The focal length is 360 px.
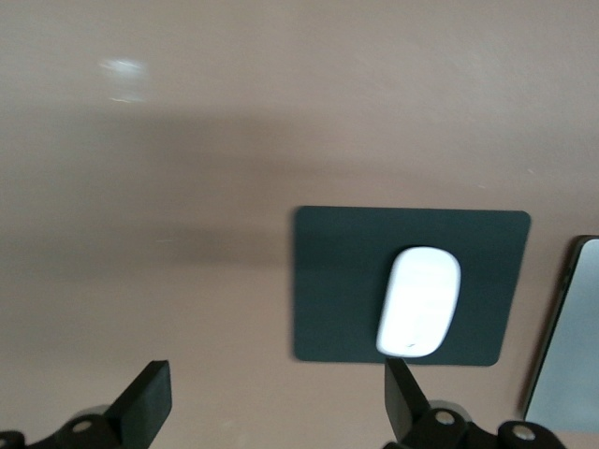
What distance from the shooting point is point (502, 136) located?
0.934 ft

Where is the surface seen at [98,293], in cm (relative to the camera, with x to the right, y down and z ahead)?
(-19.4, 6.2, 34.4)

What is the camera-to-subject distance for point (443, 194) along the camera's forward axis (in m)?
0.30

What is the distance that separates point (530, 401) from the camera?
369 mm

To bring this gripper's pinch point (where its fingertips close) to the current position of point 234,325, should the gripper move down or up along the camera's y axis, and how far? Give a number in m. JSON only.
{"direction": "down", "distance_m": 0.033}

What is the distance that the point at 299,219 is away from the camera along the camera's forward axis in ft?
1.03

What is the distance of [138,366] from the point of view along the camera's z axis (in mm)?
373

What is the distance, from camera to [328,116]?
0.928 feet

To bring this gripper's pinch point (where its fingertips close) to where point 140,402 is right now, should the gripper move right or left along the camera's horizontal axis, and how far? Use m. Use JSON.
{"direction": "left", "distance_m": 0.045}

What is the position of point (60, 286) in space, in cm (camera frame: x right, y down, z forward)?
(-23.0, 5.5, 34.2)

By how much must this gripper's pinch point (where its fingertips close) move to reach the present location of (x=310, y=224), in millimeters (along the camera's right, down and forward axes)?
(17, -66, 151)

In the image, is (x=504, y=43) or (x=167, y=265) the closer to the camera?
(x=504, y=43)

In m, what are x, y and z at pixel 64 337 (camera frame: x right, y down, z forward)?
(-0.241, 0.110, 0.363)

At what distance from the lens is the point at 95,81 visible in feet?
0.91

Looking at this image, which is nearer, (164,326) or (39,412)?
(164,326)

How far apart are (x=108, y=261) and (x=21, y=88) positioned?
0.505 ft

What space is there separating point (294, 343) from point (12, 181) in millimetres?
290

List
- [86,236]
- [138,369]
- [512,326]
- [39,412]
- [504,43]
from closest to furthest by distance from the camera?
[504,43] < [86,236] < [512,326] < [138,369] < [39,412]

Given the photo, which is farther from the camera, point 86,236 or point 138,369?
point 138,369

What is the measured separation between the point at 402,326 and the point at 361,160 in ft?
0.53

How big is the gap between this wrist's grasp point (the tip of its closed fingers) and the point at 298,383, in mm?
235

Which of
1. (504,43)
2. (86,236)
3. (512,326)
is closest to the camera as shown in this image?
(504,43)

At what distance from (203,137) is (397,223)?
176mm

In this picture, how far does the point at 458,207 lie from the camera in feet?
1.00

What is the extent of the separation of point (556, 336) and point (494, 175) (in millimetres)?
173

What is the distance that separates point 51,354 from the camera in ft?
1.22

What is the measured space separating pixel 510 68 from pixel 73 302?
1.410ft
